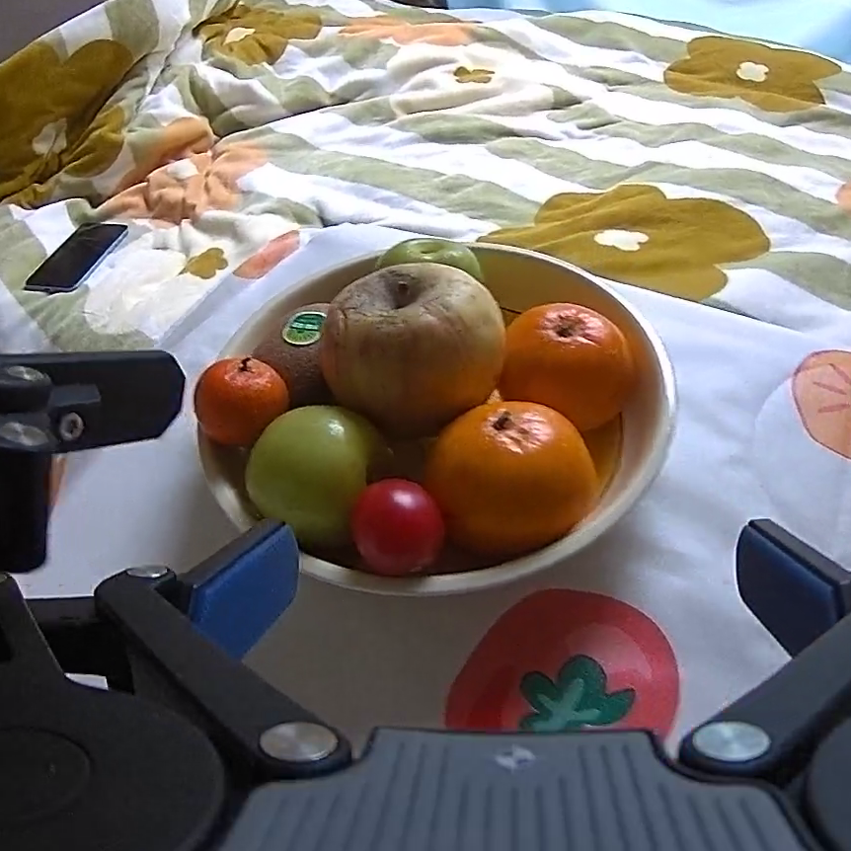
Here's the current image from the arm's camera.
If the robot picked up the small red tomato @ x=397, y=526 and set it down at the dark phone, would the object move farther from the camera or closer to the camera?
Farther
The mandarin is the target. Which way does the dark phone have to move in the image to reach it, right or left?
Right
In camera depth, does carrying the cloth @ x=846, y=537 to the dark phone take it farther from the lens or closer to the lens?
Farther
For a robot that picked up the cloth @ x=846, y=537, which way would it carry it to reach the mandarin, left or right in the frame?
Left
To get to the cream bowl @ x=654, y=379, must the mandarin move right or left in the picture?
Right
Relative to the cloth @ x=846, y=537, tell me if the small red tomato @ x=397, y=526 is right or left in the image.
Left
